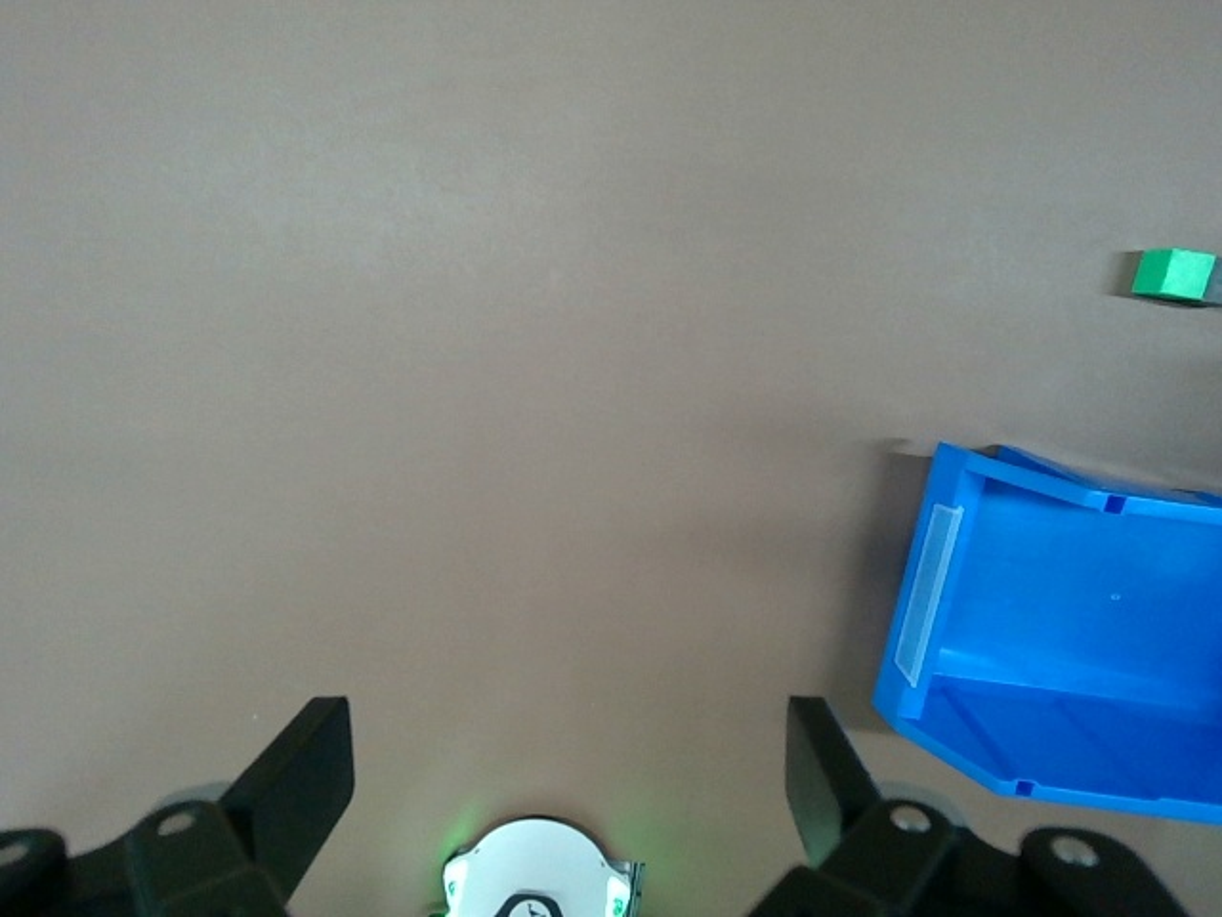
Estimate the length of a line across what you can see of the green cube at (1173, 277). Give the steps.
Physical size ≈ 3.8 cm
Endpoints: (1170, 299), (1177, 250)
Apparent size = √((1177 - 1170)² + (299 - 250)²) = 49 px
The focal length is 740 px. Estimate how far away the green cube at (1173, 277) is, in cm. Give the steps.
Distance from the camera = focal length × physical size / apparent size = 740 × 3.8 / 49 = 57.4 cm
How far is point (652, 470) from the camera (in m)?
0.66
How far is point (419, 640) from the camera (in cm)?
70.1
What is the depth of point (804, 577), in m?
0.68
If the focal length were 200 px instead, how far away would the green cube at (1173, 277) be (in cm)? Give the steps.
Distance from the camera = focal length × physical size / apparent size = 200 × 3.8 / 49 = 15.5 cm
